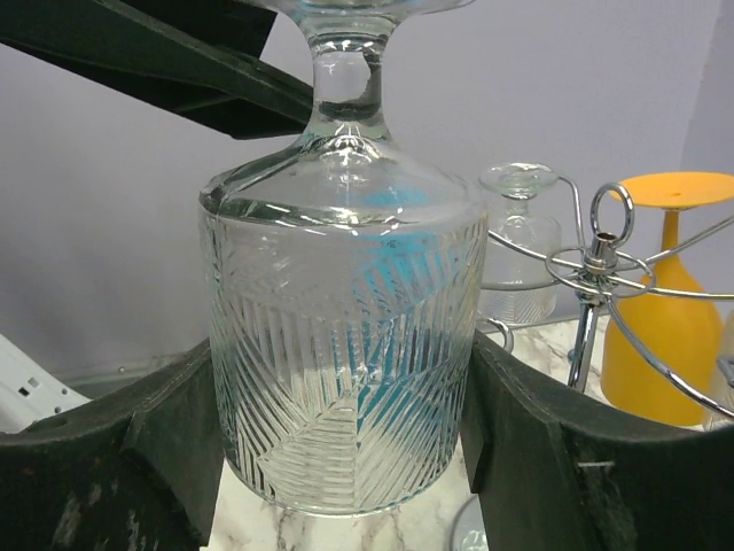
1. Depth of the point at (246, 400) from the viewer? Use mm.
99 millimetres
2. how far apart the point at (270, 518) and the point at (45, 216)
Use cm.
46.6 centimetres
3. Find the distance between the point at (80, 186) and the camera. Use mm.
557 millimetres
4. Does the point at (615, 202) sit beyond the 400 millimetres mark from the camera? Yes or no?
yes
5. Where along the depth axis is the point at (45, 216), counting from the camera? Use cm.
57.0 centimetres
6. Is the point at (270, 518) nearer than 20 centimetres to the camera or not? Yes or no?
no
